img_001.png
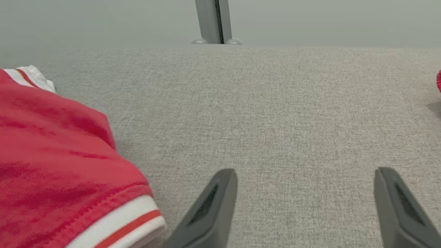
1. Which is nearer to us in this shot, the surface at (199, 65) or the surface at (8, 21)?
The surface at (199, 65) is nearer.
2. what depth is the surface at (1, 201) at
Roughly 13.0 centimetres from the viewpoint.
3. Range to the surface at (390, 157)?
I'd estimate 20.2 centimetres.
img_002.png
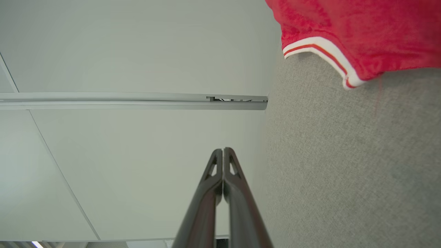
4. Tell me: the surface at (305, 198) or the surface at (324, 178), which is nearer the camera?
The surface at (324, 178) is the nearer one.
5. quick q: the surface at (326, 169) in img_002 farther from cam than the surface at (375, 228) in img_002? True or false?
True
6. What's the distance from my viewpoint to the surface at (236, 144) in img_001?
Roughly 23.2 centimetres.
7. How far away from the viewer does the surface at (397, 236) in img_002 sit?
Depth: 11.4 centimetres.
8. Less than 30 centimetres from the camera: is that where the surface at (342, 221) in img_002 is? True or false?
True
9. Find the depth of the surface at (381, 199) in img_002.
Looks like 12.9 centimetres.
